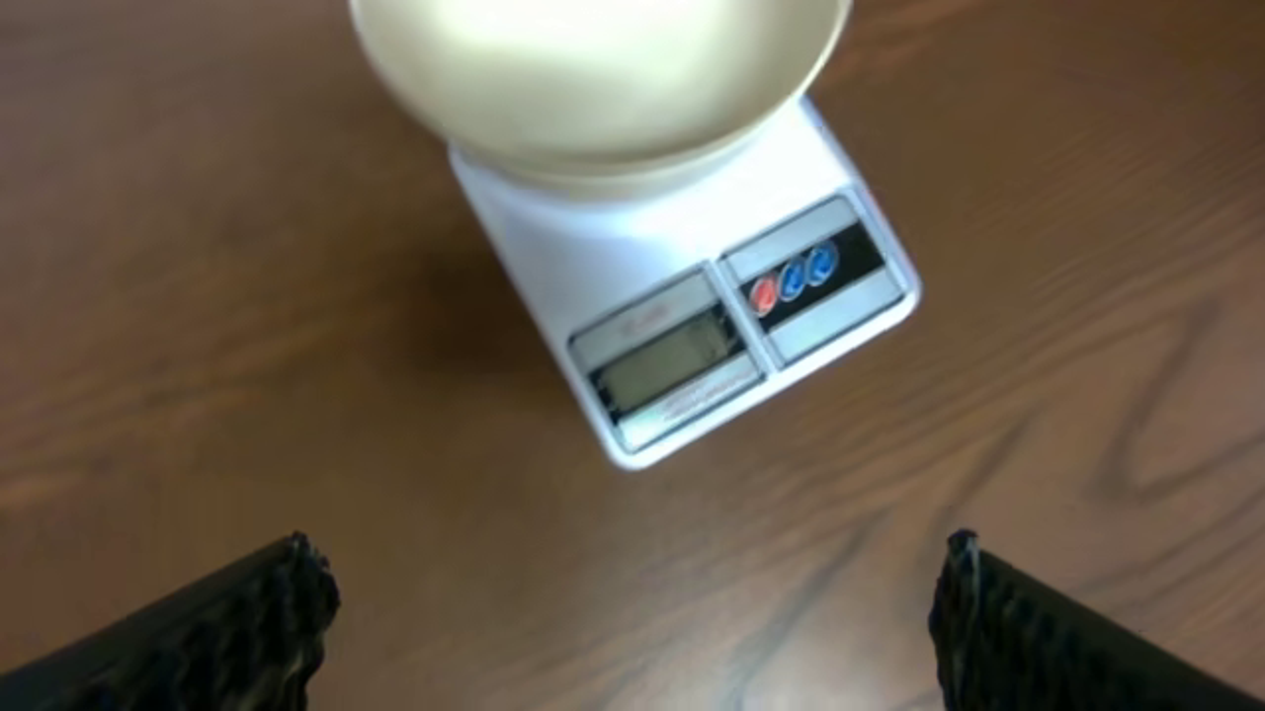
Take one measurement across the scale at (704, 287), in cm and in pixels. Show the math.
Actual size ≈ 15.5 cm
Edge pixels: (533, 317), (839, 147)
Size in the image = √((839 - 533)² + (317 - 147)²) = 350 px
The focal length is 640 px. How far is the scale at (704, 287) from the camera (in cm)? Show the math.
Distance from the camera = focal length × actual size / size in the image = 640 × 15.5 / 350 = 28.3 cm
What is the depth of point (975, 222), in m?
0.302
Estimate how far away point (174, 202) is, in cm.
29.5
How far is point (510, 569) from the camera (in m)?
0.263
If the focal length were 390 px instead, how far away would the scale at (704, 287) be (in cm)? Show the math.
Distance from the camera = focal length × actual size / size in the image = 390 × 15.5 / 350 = 17.3 cm
